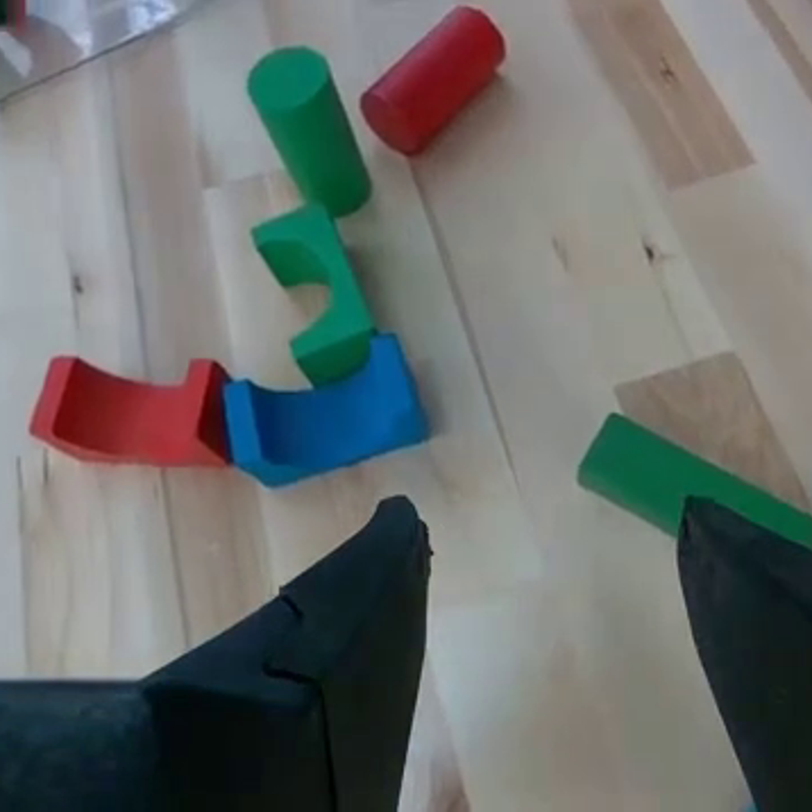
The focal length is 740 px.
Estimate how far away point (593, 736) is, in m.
0.220
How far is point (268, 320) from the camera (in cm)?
28.7
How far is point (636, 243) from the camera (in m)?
0.285
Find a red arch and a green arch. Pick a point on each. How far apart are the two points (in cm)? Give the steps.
Red arch: at (123, 416), depth ≈ 26.3 cm
Green arch: at (341, 286), depth ≈ 25.6 cm
Gap in the image plane ≈ 9.2 cm
Depth gap = 26.3 - 25.6 = 0.7 cm
Straight-line distance = sqrt(gap in the image plane^2 + depth gap^2) = sqrt(9.2^2 + 0.7^2) = 9.2 cm
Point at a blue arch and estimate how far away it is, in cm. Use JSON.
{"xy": [327, 416], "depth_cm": 25.6}
